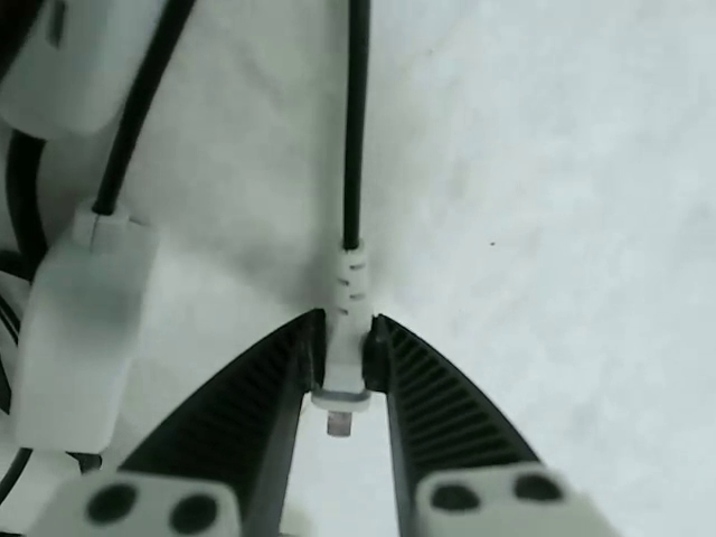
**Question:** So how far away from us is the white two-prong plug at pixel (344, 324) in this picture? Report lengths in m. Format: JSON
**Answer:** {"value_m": 0.12}

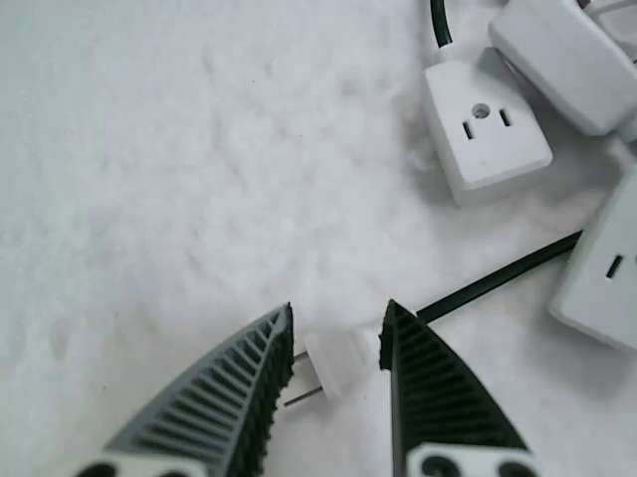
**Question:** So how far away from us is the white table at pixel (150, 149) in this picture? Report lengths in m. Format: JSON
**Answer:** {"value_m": 0.18}

